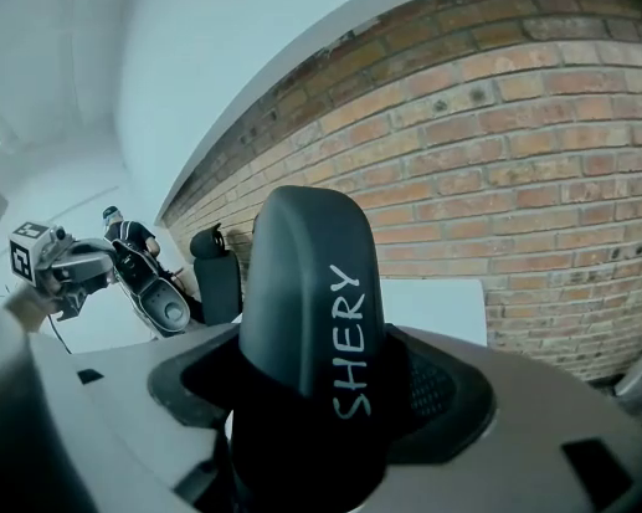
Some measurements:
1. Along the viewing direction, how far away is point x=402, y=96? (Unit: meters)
Its depth is about 0.317m.
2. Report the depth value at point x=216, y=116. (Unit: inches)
Somewhere near 17.2in.
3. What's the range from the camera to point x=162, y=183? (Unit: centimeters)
Approximately 99.4cm.
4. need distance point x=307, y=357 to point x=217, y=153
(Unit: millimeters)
The distance is about 975mm.
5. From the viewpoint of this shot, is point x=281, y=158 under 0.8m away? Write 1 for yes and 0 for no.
1
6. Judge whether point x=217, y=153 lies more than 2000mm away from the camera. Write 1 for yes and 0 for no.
0
